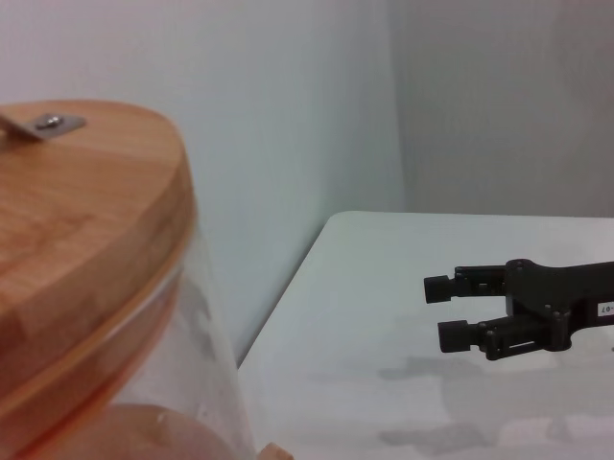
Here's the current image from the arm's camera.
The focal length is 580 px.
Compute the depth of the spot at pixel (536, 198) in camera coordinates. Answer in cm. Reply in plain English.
95.2 centimeters from the camera.

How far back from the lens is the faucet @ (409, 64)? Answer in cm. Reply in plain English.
This image doesn't seem to have a faucet in it.

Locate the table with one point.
(384, 316)

